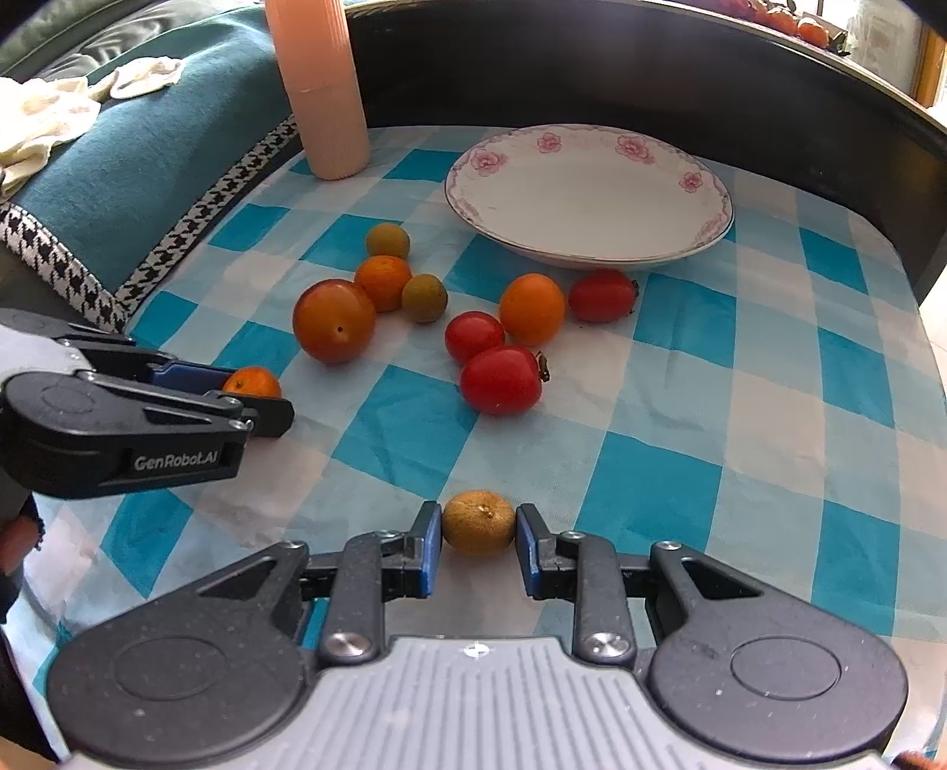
grip width for the orange fruit at pixel (531, 303) = 1.3 inches
depth at the small yellow fruit at pixel (478, 522) = 5.3 inches
the orange fruit at pixel (531, 303)/the flowered plate farther from lens = The flowered plate
